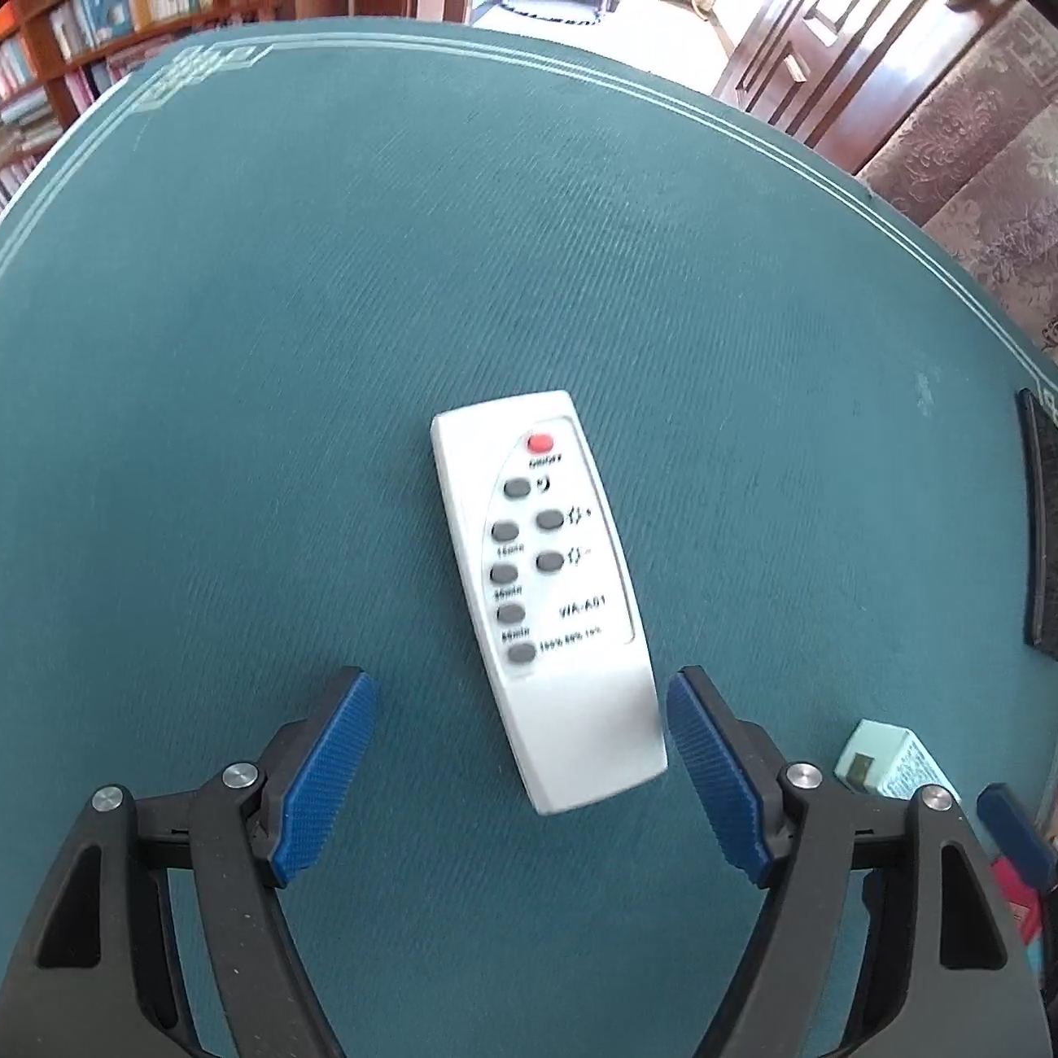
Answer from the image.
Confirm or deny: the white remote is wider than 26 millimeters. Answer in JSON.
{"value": true}

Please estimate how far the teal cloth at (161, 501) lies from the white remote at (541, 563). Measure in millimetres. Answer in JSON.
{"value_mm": 119}

